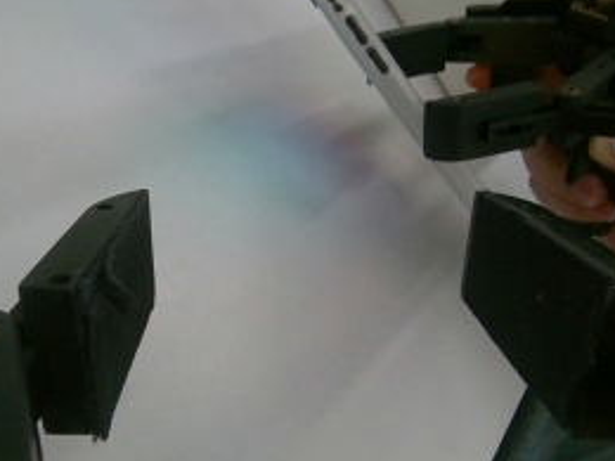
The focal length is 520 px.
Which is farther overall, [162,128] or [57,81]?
[162,128]

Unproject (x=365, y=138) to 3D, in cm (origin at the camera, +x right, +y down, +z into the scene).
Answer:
(3.3, -5.5, 30.8)

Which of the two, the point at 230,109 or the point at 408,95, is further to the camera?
the point at 230,109

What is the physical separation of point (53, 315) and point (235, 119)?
0.631ft

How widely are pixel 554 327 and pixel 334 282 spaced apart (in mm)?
175

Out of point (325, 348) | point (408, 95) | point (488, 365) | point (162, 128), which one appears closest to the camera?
point (408, 95)

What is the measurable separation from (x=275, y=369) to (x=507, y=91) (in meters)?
0.14

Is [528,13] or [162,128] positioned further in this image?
[528,13]

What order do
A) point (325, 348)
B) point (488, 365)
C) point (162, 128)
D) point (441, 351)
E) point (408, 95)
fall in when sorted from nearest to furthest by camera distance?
point (408, 95), point (162, 128), point (325, 348), point (441, 351), point (488, 365)

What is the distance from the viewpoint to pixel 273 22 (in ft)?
0.95

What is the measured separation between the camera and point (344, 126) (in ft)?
0.98

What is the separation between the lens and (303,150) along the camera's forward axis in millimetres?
272

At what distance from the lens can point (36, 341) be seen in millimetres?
69

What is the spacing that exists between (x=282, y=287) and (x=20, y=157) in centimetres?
12.1

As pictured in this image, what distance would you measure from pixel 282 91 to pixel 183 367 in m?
0.16

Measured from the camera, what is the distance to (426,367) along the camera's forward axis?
0.28 meters

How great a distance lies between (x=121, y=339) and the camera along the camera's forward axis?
85 mm

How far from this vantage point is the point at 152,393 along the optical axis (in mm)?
182

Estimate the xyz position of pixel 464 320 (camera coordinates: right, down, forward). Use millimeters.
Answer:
(92, 53, 314)

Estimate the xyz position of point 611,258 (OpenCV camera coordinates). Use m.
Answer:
(0.043, 0.004, 0.078)

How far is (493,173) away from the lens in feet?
1.28

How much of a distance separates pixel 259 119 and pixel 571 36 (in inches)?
5.67

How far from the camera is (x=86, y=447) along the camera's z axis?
0.533 feet
